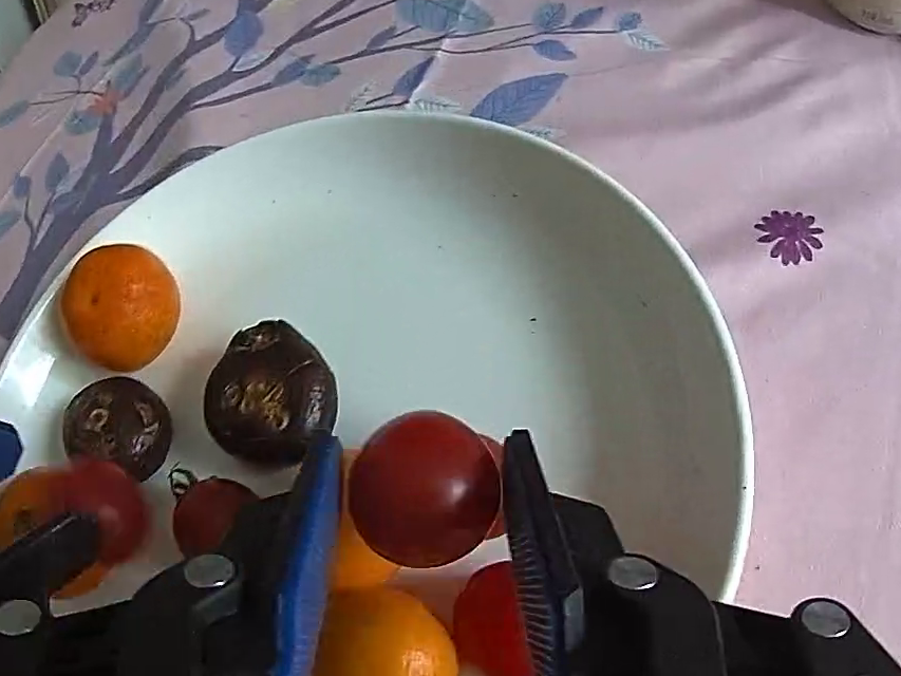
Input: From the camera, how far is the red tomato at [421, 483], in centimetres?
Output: About 11.2 centimetres.
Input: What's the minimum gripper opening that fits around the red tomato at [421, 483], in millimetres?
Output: About 28 millimetres.
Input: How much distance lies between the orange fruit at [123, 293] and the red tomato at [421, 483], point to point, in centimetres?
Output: About 14.6 centimetres.
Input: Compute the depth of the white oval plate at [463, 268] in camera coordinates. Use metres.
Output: About 0.222 metres.
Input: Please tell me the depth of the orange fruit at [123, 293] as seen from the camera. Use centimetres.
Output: About 20.9 centimetres.
